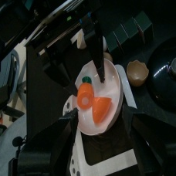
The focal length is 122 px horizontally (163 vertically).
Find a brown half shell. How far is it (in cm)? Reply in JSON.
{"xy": [137, 72], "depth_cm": 21.2}
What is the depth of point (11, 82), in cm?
103.1
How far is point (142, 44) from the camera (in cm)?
23.3
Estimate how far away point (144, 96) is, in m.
0.215
